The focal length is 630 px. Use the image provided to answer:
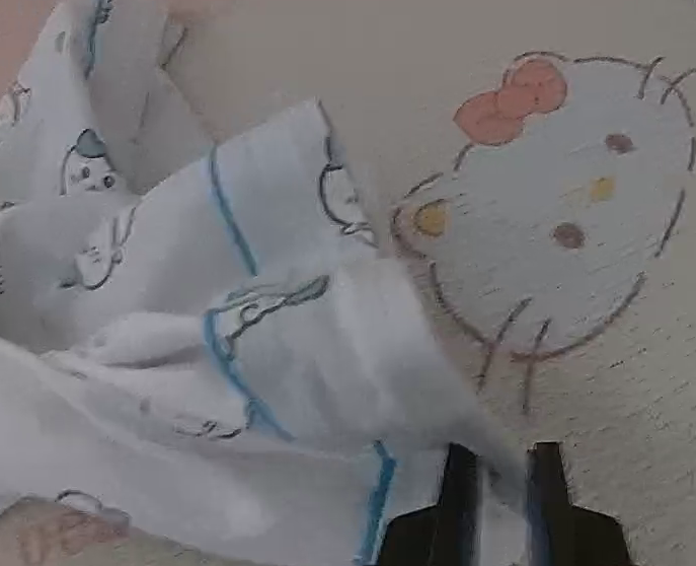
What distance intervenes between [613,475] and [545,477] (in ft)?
0.233

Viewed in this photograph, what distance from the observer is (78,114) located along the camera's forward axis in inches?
9.07

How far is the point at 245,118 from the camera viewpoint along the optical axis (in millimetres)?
245

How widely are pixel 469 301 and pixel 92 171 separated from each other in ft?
0.486

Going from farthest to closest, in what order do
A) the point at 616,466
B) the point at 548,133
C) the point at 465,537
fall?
the point at 548,133
the point at 616,466
the point at 465,537

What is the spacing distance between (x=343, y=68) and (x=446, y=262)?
0.104 meters

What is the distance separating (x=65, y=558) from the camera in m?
0.173

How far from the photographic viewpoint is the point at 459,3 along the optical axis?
260mm

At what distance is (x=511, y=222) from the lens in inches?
7.85

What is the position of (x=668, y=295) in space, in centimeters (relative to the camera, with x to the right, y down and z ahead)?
(9.9, 0.4, 17.6)

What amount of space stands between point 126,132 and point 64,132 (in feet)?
0.089

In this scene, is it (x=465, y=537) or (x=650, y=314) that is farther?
(x=650, y=314)

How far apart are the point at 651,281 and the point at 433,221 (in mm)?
74

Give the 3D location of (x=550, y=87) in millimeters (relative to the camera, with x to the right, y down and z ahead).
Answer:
(77, -77, 226)

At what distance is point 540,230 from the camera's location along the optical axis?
0.196m

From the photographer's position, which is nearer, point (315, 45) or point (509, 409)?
point (509, 409)

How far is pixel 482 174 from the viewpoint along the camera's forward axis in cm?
21.1

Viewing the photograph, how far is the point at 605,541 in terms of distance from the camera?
8.3cm

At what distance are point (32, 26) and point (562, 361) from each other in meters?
0.344

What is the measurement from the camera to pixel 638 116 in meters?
0.213

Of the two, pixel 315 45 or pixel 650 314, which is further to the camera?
pixel 315 45

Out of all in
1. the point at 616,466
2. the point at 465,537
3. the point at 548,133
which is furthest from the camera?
the point at 548,133

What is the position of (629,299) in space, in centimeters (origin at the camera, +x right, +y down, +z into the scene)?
(8.6, 0.5, 17.8)
